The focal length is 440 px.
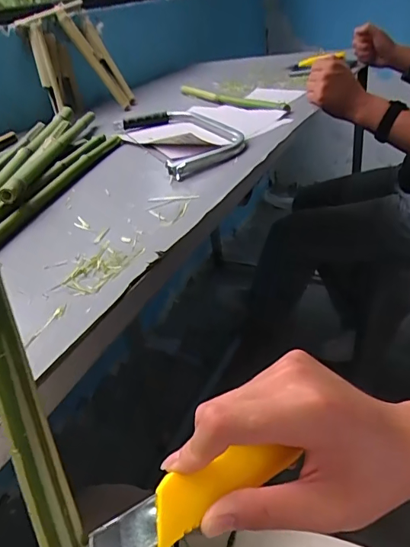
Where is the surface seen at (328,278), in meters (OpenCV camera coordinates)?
(0.340, 0.015, 1.225)

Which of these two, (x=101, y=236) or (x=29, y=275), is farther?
(x=101, y=236)

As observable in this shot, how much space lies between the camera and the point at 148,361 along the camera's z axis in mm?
1445

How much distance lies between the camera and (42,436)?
0.197m

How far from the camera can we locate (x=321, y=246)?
106.0 cm

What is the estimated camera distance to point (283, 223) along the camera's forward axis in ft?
3.615

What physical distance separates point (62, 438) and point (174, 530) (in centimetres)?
97.2

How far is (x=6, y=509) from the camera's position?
1.070 metres

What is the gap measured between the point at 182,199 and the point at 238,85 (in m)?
0.668

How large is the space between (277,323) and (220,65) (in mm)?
819

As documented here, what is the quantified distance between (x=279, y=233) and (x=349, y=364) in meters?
0.515

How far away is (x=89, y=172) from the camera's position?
68.8 centimetres

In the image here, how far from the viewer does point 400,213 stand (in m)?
0.949

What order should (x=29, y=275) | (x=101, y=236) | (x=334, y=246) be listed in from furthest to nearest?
(x=334, y=246) > (x=101, y=236) > (x=29, y=275)

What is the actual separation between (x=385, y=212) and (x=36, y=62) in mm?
849

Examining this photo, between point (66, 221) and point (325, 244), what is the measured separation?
671 millimetres

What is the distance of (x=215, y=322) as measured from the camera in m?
1.533

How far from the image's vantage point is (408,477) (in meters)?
0.235

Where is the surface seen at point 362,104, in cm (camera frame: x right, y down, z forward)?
(28.3, -30.3, 80.3)

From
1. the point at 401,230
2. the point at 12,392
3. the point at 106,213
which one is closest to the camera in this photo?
the point at 12,392

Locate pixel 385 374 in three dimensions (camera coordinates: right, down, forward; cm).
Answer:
(54.6, 30.4, 133.4)

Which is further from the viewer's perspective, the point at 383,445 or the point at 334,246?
the point at 334,246

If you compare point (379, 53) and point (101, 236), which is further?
point (379, 53)
